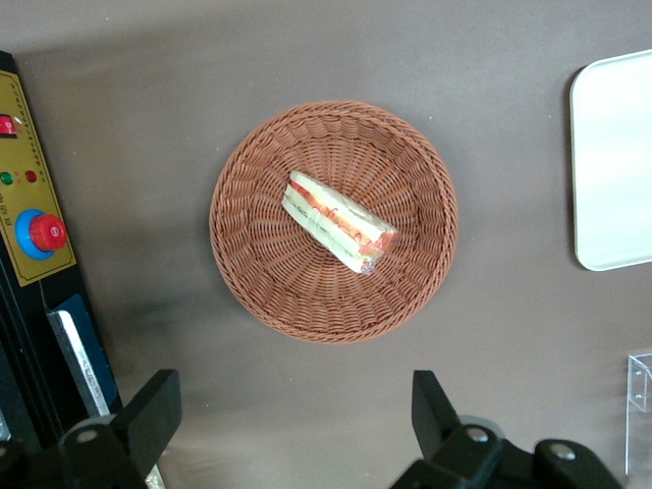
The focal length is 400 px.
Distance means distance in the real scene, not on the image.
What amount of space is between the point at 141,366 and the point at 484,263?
0.501 meters

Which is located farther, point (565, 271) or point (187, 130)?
point (565, 271)

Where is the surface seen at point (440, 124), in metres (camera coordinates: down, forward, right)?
(-0.154, 0.484, 0.137)

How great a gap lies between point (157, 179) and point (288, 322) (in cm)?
24.5

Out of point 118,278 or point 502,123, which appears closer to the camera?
point 502,123

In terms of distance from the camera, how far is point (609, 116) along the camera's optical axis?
0.481m

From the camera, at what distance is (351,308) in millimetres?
527

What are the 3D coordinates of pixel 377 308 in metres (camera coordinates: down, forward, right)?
(0.076, 0.515, 0.063)

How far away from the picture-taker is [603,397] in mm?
589

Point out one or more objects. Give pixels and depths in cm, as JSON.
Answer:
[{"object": "basket", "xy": [331, 301], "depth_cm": 53.8}, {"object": "control box", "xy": [36, 215], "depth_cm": 43.6}, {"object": "tray", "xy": [612, 163], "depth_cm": 49.6}]

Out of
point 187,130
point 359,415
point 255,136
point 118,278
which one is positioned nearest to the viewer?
point 255,136

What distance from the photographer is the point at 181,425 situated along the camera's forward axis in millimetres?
589

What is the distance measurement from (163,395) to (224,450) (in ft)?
1.796

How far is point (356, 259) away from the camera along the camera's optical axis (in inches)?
16.07

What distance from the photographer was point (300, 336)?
0.505 meters

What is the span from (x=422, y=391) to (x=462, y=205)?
419 millimetres

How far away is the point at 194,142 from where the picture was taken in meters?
0.485

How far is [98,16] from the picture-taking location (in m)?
0.450
